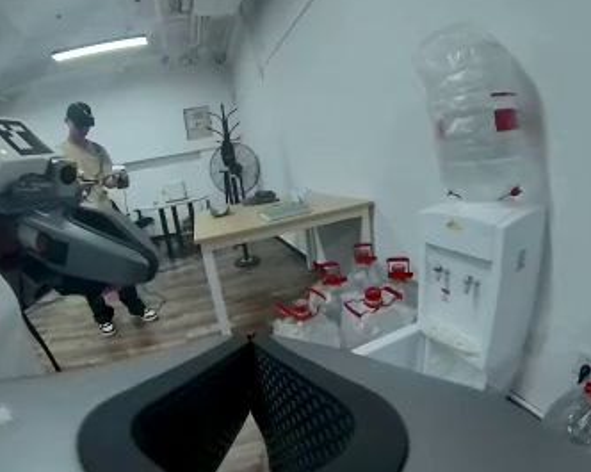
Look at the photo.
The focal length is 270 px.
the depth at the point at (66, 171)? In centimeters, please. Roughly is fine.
That's 18 cm.
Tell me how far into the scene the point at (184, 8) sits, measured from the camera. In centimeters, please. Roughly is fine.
Somewhere near 222 cm.
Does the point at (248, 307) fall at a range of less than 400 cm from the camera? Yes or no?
yes
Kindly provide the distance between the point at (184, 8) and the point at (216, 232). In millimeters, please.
Somewhere around 2787 mm.
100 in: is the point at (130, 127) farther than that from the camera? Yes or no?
yes
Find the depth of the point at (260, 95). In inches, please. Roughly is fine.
Close to 115 in.
